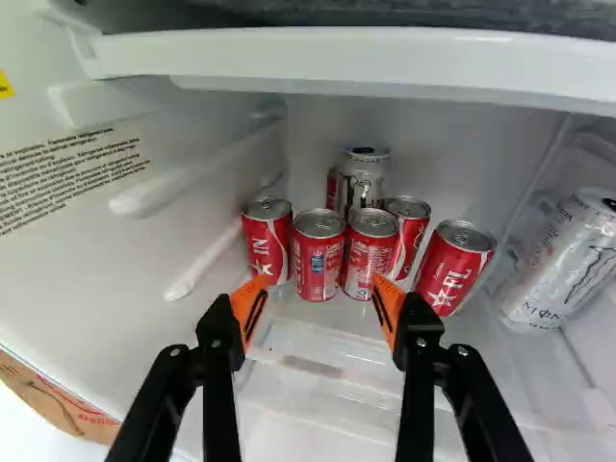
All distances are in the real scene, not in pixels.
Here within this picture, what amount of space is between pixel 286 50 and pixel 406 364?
14.8 cm

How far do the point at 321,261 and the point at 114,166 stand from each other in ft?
0.570

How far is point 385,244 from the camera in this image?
0.241 m

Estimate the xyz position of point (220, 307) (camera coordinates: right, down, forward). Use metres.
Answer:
(-0.057, 0.039, 0.136)

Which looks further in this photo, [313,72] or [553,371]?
[553,371]

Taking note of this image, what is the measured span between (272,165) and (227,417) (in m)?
0.303

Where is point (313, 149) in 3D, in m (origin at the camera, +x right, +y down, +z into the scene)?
(-0.007, -0.147, 0.368)

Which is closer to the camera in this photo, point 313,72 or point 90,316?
point 313,72

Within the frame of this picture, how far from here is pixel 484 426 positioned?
0.275 ft

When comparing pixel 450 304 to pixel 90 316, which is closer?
pixel 90 316

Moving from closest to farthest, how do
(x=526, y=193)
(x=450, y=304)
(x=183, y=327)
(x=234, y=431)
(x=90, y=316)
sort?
(x=234, y=431), (x=90, y=316), (x=183, y=327), (x=450, y=304), (x=526, y=193)

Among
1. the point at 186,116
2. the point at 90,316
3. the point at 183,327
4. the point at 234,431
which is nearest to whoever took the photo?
the point at 234,431

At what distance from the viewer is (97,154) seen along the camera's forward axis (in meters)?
0.121

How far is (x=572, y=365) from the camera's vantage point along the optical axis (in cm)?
23.0

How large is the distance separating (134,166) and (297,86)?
0.115 metres

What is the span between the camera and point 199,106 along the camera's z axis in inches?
7.22

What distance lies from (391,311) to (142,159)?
0.186 metres

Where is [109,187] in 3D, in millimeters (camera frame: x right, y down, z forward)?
(-120, -31, 130)

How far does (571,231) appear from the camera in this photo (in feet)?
0.628

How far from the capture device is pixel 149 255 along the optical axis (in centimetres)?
16.5

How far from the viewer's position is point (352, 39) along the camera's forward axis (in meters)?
0.083

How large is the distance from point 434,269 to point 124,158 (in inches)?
10.67

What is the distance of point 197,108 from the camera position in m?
0.182
